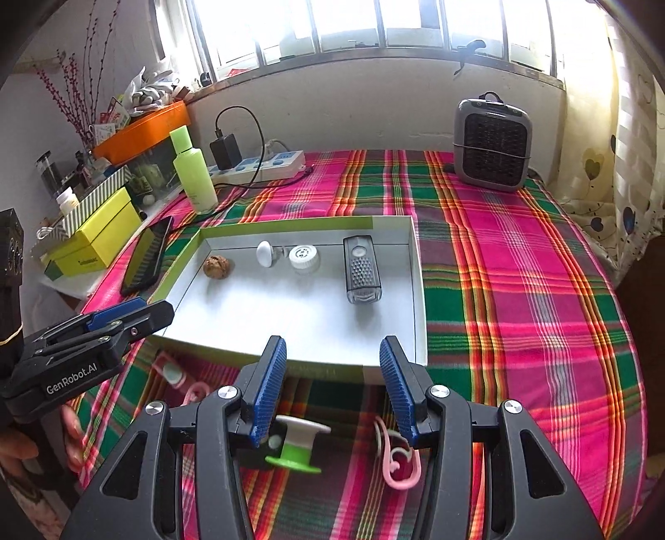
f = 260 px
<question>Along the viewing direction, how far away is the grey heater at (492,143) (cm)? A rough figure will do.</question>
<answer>26 cm</answer>
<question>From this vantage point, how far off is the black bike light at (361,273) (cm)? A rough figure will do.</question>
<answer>20 cm</answer>
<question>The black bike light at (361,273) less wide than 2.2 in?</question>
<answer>yep</answer>
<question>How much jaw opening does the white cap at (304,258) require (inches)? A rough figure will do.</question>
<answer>1 in</answer>
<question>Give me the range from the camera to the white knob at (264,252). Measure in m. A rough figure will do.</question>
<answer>0.24 m</answer>
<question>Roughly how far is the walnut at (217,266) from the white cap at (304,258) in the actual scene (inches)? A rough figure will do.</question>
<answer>4 in</answer>
